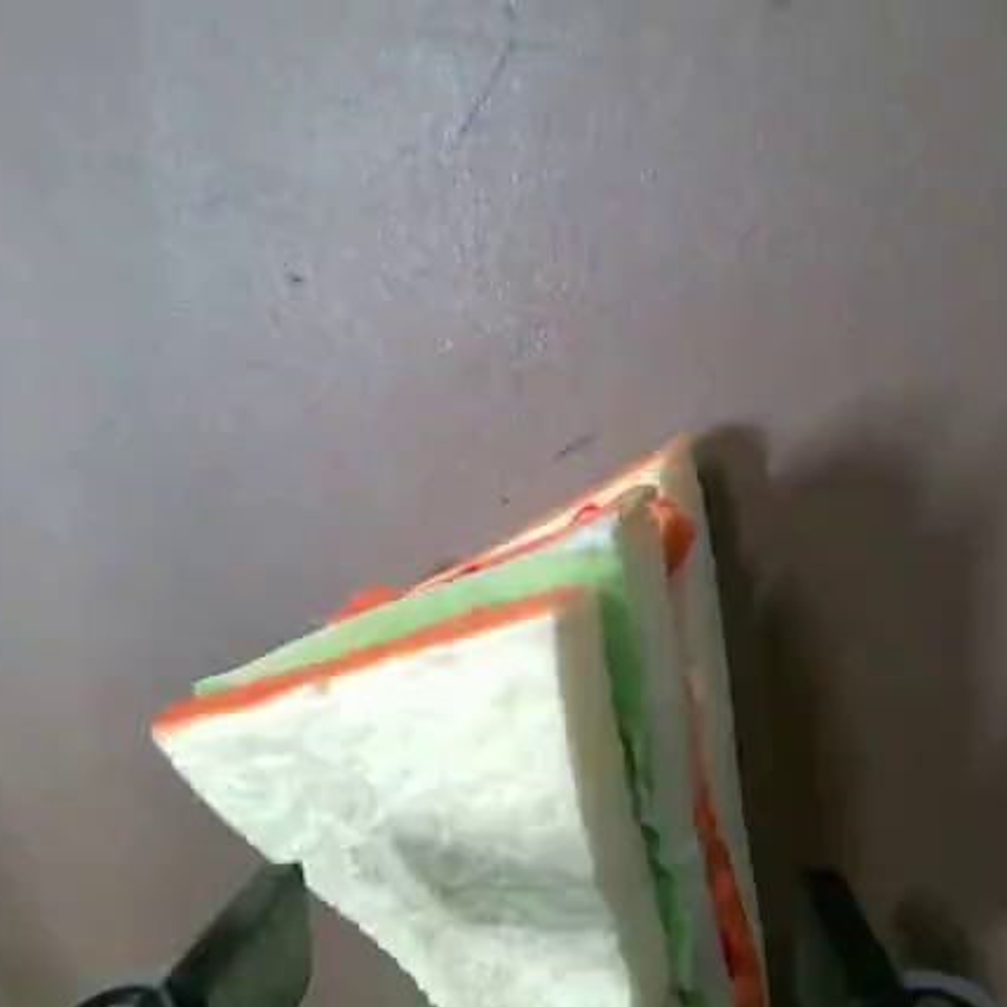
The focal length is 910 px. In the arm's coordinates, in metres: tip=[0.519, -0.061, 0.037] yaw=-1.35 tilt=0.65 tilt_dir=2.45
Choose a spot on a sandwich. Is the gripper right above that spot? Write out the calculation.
Sandwich: pixel (454, 810)
Spot straight below the gripper: (556, 885)
Gap right in the image ≈ -0.009 m
Gap up in the image ≈ 0.024 m
Image right, in the arm's axes = (cos(yaw), sin(yaw)) = (cos(-1.35), sin(-1.35)) = (0.219, -0.976)
Image up, in the arm's axes = (-sin(yaw), cos(yaw)) = (0.976, 0.219)
Move = gap right · image right + gap up · image up = -0.009 · (0.219, -0.976) + 0.024 · (0.976, 0.219) = (0.021, 0.014) m
New position = tip + move = (0.519, -0.061) + (0.021, 0.014) = (0.540, -0.047) m
Length of the move = √(0.021² + 0.014²) = 0.025 m
Lined up (within 0.02 m)? 0.025 ≥ 0.02, so no
